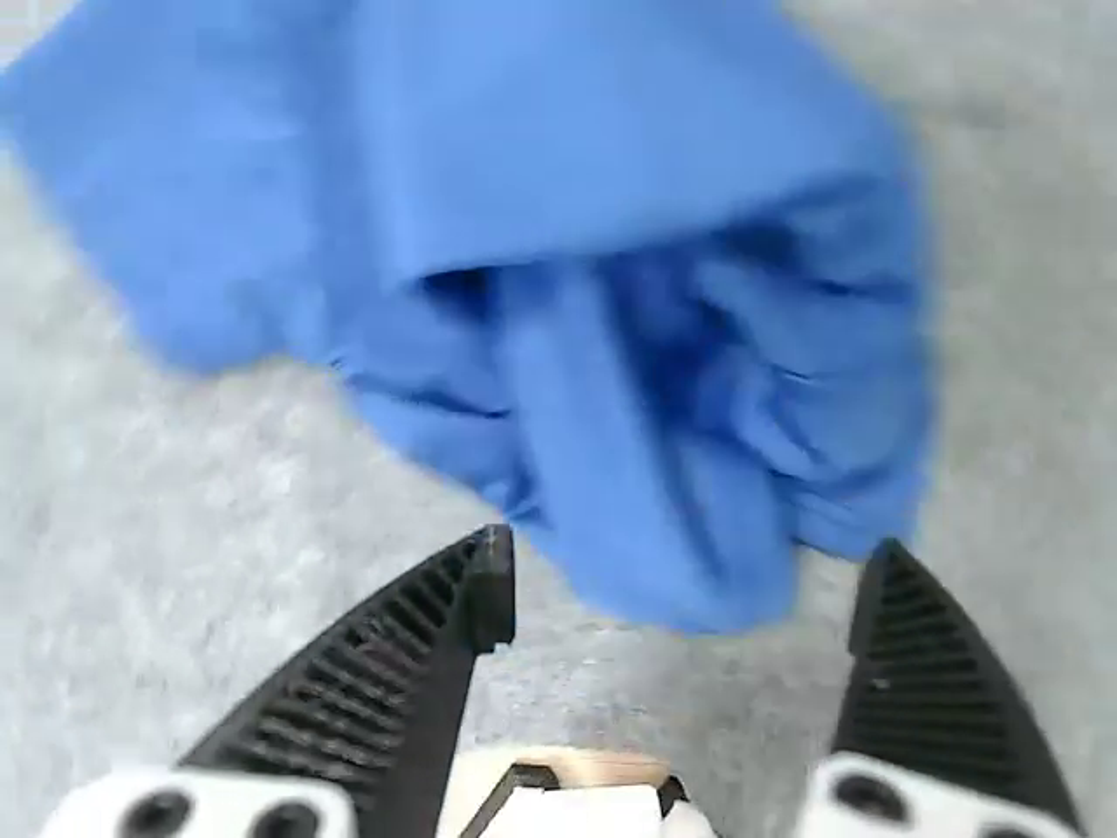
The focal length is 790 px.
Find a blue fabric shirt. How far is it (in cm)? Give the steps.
Location: (630, 318)
Edge pixels: (130, 315), (922, 315)
Size in pixels = 922 − 130 = 792 px
Actual size ≈ 24.9 cm
Distance = focal length × actual size / size in pixels = 790 × 24.9 / 792 = 24.8 cm
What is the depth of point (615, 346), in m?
0.234
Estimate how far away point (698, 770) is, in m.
0.275
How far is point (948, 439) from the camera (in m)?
0.254
